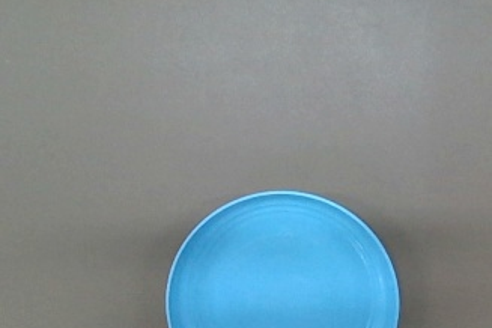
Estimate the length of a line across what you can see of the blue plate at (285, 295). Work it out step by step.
Real size: about 19.8 cm
Edge pixels: (166, 303), (397, 303)
Apparent size = 397 - 166 = 231 px
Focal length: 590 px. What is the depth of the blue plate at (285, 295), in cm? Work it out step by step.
Distance from the camera = focal length * real size / apparent size = 590 * 19.8 / 231 = 50.6 cm
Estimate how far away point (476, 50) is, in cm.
49.1
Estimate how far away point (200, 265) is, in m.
0.507
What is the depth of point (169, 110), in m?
0.496
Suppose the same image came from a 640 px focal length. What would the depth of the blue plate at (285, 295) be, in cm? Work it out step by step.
Distance from the camera = focal length * real size / apparent size = 640 * 19.8 / 231 = 54.9 cm
